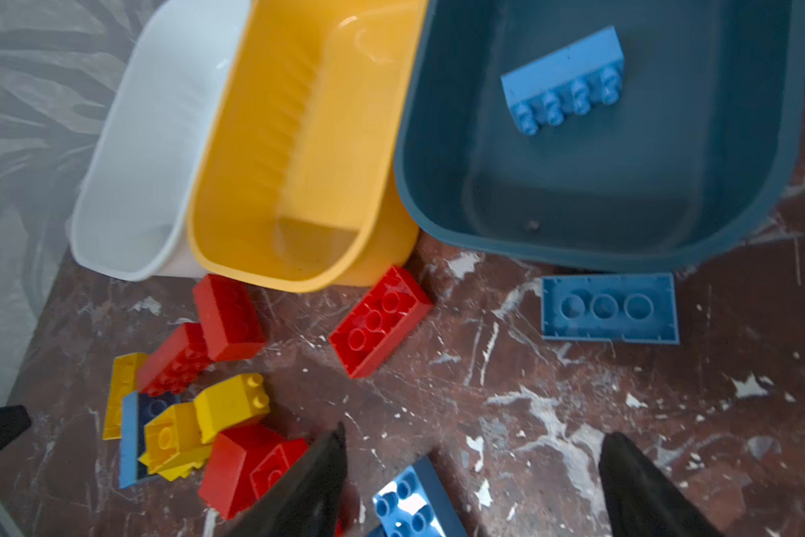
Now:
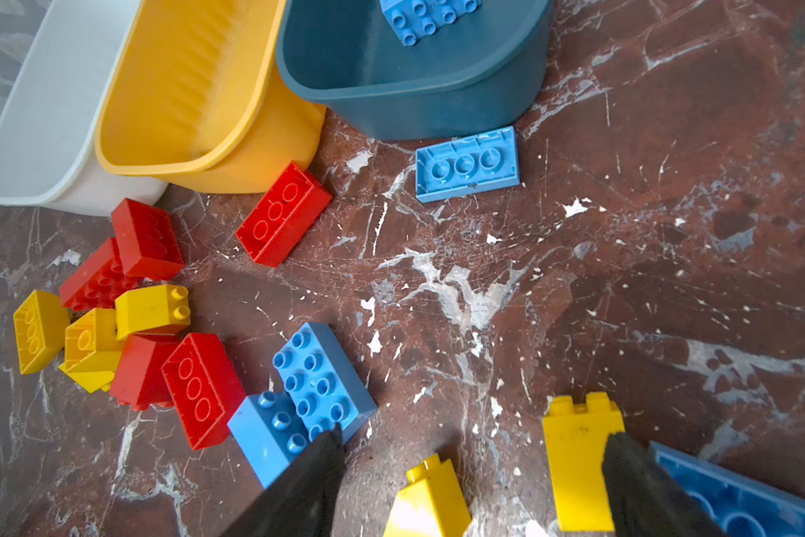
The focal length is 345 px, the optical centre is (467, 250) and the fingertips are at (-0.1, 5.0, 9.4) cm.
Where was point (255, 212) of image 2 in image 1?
[350, 316]
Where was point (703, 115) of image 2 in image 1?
out of view
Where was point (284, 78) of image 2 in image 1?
[406, 205]
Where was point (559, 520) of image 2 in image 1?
out of view
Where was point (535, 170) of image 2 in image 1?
[694, 324]
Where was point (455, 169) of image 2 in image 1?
[591, 311]
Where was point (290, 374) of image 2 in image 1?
[395, 528]
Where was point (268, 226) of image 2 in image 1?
[365, 337]
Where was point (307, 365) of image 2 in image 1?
[414, 523]
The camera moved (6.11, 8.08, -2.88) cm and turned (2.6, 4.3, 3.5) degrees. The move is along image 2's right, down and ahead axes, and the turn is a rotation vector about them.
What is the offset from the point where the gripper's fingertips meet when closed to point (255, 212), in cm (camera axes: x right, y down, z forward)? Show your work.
Match in image 1: (350, 316)
Lens distortion: small
Corrected for the turn = (350, 316) rotated by (-2.6, -4.3, -3.5) degrees = (324, 343)
Disparity in y = 343 - 212 = 131 px
Pixels from centre = 343 - 250 = 93 px
Depth = (focal length * move down - pixels from centre * move ahead) / disparity = (345 * 8.08 - 93 * (-2.88)) / 131 = (2787.6 - (-267.84)) / 131 = 3055.44 / 131 = 23.3 cm
Right of the camera: about -14.3 cm
Down from the camera: about -2.4 cm
Offset = (right, down, depth) - fingertips = (-14.3, -2.4, 23.3) - (-0.1, 5.0, 9.4) = (-14.2, -7.4, 13.9) cm
Between the fingers? no
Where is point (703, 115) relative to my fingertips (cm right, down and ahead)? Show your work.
Match in image 1: out of view, so can't triangulate
Depth by eye: about 18.4 cm
Right of the camera: about 12.6 cm
Down from the camera: about -6.8 cm
Offset = (right, down, depth) - fingertips = (12.6, -6.8, 18.4) - (-0.1, 5.0, 9.4) = (12.7, -11.8, 9.0) cm
Between the fingers? no
